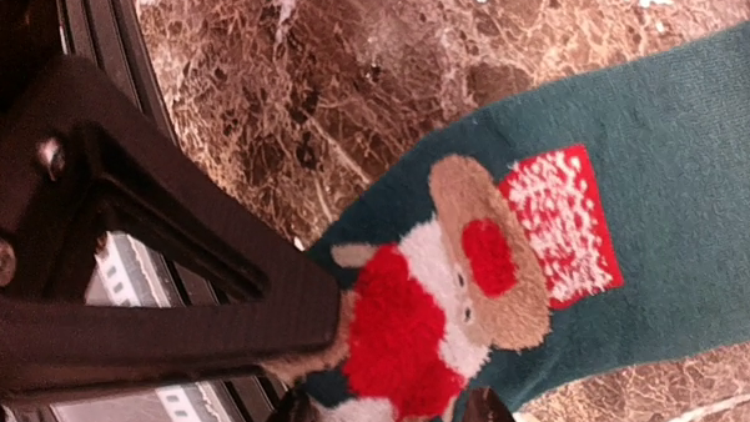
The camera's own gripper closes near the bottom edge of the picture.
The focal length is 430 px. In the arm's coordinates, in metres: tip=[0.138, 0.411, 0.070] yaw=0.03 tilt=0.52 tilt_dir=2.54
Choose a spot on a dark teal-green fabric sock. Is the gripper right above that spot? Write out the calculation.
Dark teal-green fabric sock: pixel (675, 141)
Where the gripper would land: (392, 414)
Gap right in the picture ≈ 0.054 m
Gap up in the picture ≈ 0.054 m
Picture right, in the arm's axes = (cos(yaw), sin(yaw)) = (cos(0.03), sin(0.03)) = (1.000, 0.030)
Picture up, in the arm's axes = (-sin(yaw), cos(yaw)) = (-0.030, 1.000)
Move = gap right * picture right + gap up * picture up = 0.054 * (1.000, 0.030) + 0.054 * (-0.030, 1.000) = (0.052, 0.056) m
New position = tip + move = (0.138, 0.411) + (0.052, 0.056) = (0.190, 0.467) m
Distance to move = sqrt(0.052^2 + 0.056^2) = 0.076 m
Lined up (within 0.02 m)? 0.076 >= 0.02, so no
